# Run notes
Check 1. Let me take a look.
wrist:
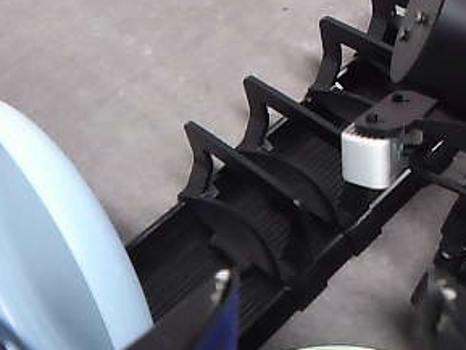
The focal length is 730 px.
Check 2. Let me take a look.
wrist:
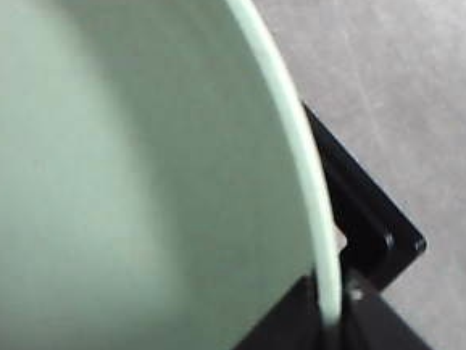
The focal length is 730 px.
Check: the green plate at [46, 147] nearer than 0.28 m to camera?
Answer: yes
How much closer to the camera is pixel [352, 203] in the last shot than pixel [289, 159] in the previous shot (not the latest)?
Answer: 0.189 m
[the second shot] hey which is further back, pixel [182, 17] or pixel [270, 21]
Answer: pixel [270, 21]
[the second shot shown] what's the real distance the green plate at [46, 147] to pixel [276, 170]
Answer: 0.061 m
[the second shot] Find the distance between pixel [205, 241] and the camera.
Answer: 0.158 m
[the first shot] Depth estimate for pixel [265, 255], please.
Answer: 0.448 m
